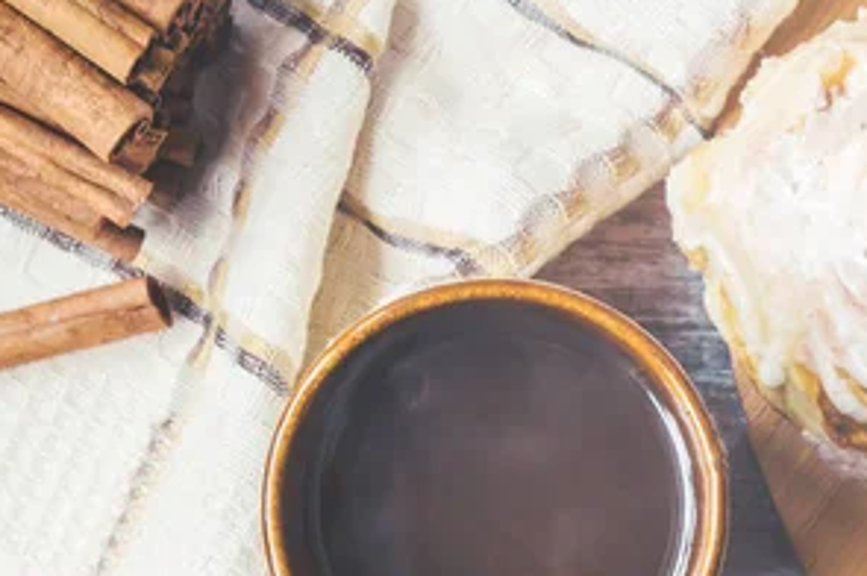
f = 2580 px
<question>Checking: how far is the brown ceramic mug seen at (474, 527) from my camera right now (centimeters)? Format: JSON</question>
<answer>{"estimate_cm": 49.9}</answer>
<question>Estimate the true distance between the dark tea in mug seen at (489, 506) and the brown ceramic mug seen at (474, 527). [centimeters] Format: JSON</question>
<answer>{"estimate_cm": 0.5}</answer>
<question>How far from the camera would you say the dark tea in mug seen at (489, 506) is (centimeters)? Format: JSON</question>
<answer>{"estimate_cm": 49.9}</answer>
